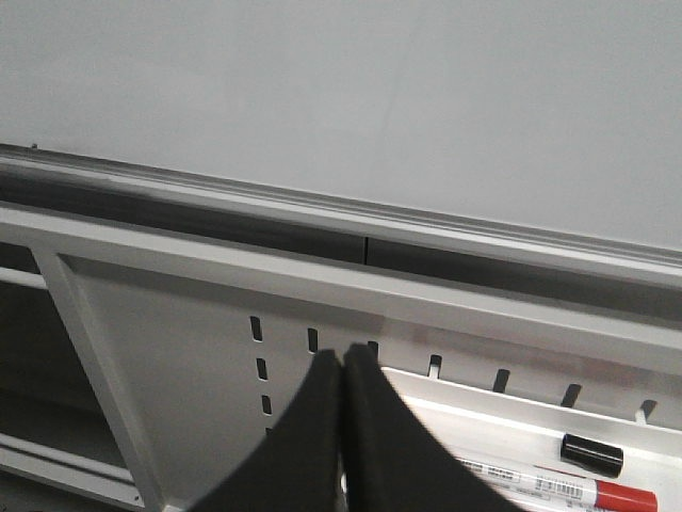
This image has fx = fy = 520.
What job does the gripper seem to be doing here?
It may be reaching toward the items in the white holder, but the photo doesn't make the task certain.

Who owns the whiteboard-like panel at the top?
Can't tell from the photo.

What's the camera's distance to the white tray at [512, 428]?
In this image, the depth of the white tray at [512, 428] is roughly 13.1 inches.

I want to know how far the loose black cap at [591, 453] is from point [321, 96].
distance from the loose black cap at [591, 453] to point [321, 96] is roughly 10.2 inches

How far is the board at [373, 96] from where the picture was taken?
The board at [373, 96] sits 9.1 inches from the camera.

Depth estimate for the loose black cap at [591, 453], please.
Seen from the camera, the loose black cap at [591, 453] lies at a depth of 12.3 inches.

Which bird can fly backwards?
The hummingbird

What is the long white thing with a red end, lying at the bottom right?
A marker pen

